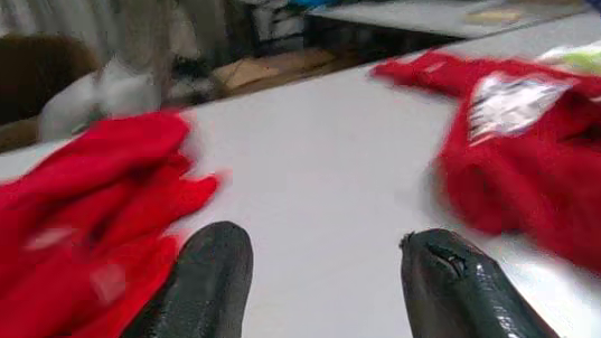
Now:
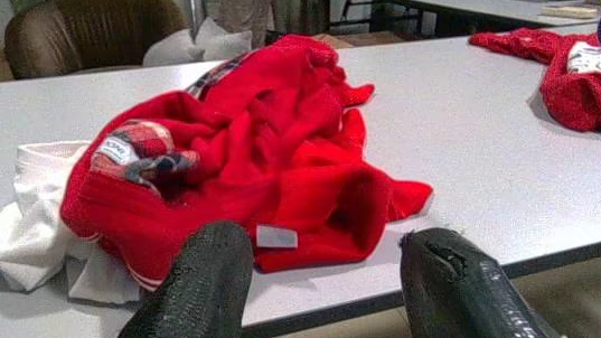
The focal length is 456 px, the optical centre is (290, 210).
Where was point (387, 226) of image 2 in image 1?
out of view
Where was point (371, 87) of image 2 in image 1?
[213, 182]
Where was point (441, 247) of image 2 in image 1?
on the gripper
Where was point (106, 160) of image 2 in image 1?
out of view
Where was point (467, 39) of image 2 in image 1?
[369, 70]
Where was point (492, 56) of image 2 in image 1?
[395, 94]
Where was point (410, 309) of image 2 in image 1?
on the gripper
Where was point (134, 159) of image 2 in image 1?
out of view
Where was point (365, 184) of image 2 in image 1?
out of view
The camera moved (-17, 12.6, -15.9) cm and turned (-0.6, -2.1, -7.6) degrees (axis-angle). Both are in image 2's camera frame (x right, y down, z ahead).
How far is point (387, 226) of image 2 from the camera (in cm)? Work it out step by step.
Match in image 1: out of view, so can't triangulate
Depth by eye: about 35.3 cm
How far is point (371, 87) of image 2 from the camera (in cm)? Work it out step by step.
Match in image 1: (213, 182)
Lens distortion: small
Without the rotation = (213, 182) rotated by (0.6, 2.1, 7.6) degrees = (235, 169)
Disparity in x = 235 - 371 = -136 px
Pixels from centre = 235 - 290 = -55 px
Depth = (focal length * move right - pixels from centre * move ahead) / disparity = (456 * (-17) - (-55) * (-15.9)) / (-136) = (-7752 - 874.5) / (-136) = -8626.5 / (-136) = 63.4 cm
